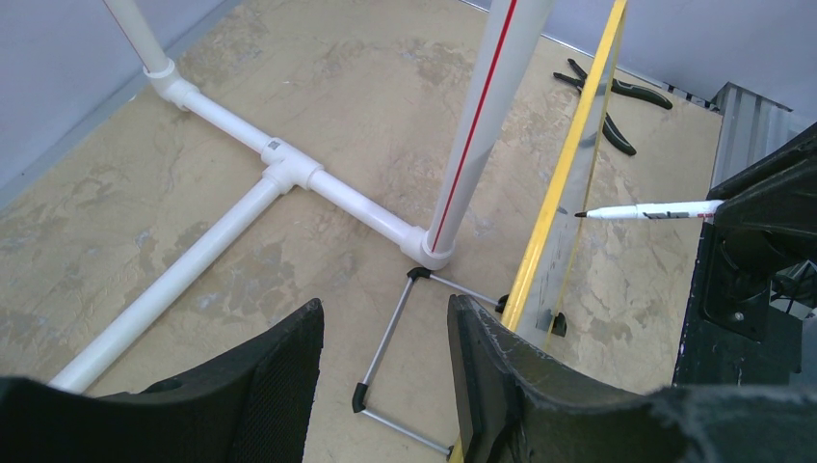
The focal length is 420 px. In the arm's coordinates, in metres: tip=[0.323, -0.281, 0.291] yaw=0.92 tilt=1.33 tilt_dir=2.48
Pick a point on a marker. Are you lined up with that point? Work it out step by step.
Marker: at (696, 209)
Spot straight below the gripper: (385, 396)
Error right in the picture: about 0.180 m
Error up in the picture: about 0.079 m
Picture right, in the arm's axes = (cos(yaw), sin(yaw)) = (cos(0.92), sin(0.92)) = (0.606, 0.796)
Picture up, in the arm's axes = (-sin(yaw), cos(yaw)) = (-0.796, 0.606)
Move = error right * picture right + error up * picture up = 0.180 * (0.606, 0.796) + 0.079 * (-0.796, 0.606) = (0.046, 0.191) m
Goal = tip + move = (0.323, -0.281) + (0.046, 0.191) = (0.369, -0.090) m
Length of the move = sqrt(0.046^2 + 0.191^2) = 0.196 m
Lined up (within 0.02 m)? 0.196 >= 0.02, so no
